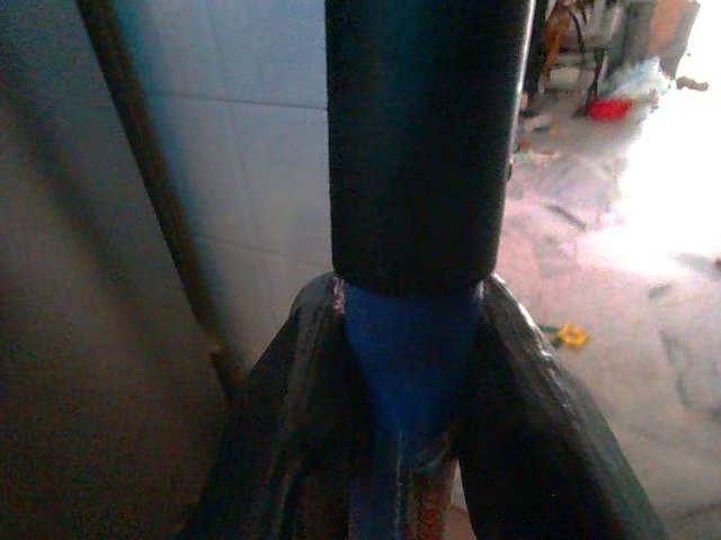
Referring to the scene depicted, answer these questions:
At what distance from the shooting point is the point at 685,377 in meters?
1.047

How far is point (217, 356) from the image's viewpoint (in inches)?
33.41

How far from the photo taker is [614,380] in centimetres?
104.9

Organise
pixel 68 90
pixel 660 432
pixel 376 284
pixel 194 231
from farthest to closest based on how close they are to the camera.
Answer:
1. pixel 660 432
2. pixel 194 231
3. pixel 68 90
4. pixel 376 284

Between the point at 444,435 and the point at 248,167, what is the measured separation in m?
0.598

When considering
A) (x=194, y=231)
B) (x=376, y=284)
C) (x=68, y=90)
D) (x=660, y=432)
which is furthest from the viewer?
(x=660, y=432)

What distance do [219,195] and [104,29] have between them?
0.250 metres

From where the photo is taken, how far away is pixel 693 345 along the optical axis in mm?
1121

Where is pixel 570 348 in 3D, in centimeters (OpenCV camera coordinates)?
(51.9, 20.9, 113.4)

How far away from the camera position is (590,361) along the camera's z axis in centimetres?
109.8

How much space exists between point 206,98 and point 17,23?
0.198m

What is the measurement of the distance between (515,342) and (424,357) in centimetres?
1.4

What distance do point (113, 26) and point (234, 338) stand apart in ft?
1.771

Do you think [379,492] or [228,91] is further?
[228,91]

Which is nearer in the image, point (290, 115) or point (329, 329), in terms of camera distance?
point (329, 329)

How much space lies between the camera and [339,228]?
6.4 centimetres

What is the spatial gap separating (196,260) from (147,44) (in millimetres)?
338

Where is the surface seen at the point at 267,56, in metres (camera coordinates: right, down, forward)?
(-0.105, -0.234, 0.516)

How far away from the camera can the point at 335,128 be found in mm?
62

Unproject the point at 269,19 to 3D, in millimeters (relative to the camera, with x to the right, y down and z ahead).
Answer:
(-98, -262, 489)

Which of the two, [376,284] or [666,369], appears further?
[666,369]

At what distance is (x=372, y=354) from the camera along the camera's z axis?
67 mm

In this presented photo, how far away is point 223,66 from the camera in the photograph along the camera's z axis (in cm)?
55.5
